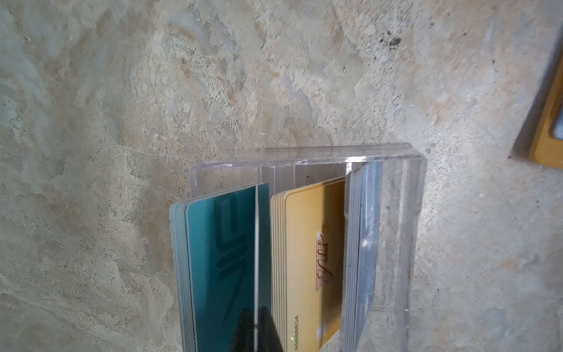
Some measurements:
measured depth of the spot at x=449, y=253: 0.165 m
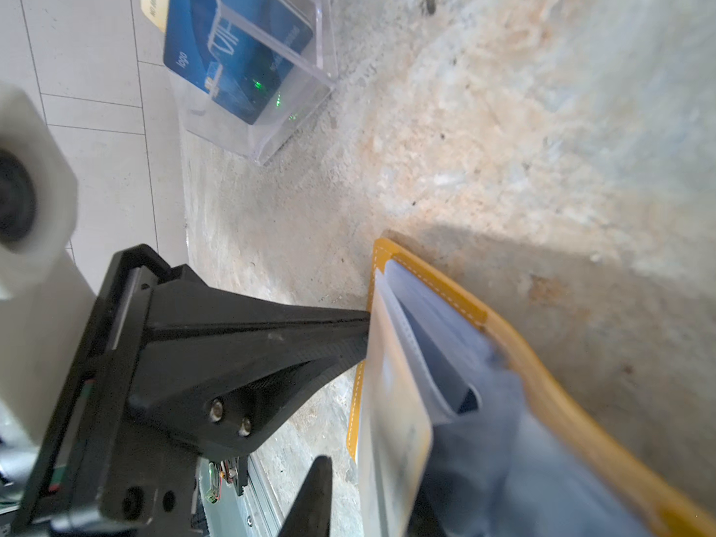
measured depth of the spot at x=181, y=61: 0.179 m
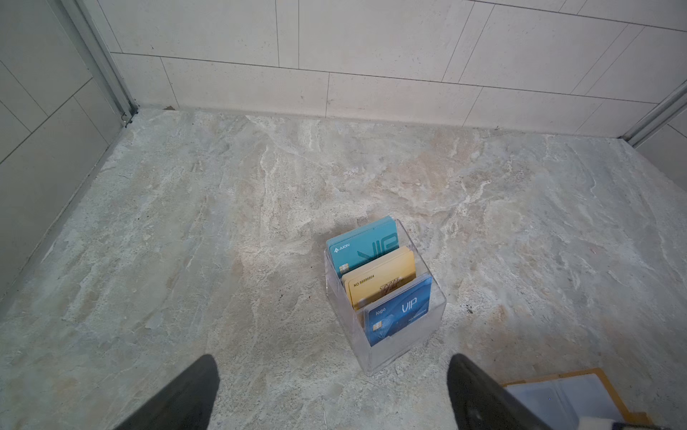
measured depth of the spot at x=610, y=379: 0.280 m
